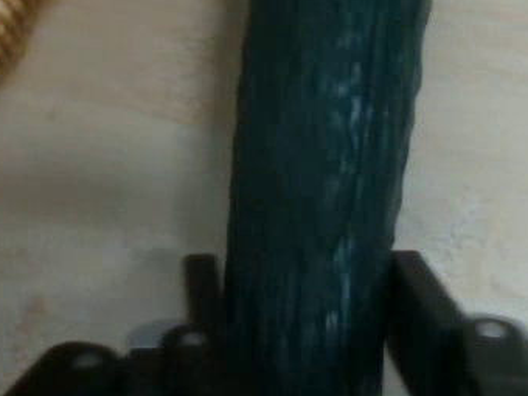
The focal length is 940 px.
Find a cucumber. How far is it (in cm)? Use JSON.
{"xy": [340, 5], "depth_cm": 16.9}
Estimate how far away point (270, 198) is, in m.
0.17
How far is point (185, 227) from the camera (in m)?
0.22
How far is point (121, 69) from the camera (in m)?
0.23
